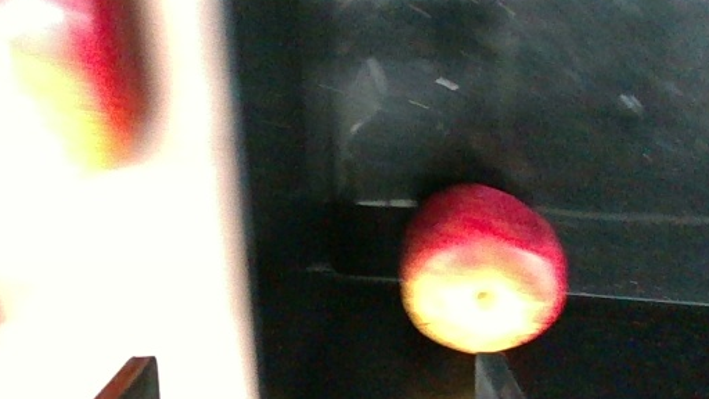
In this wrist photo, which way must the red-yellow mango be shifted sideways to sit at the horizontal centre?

Right

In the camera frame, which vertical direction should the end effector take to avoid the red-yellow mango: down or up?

Down

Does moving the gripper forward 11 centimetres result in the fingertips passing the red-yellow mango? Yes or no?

Yes

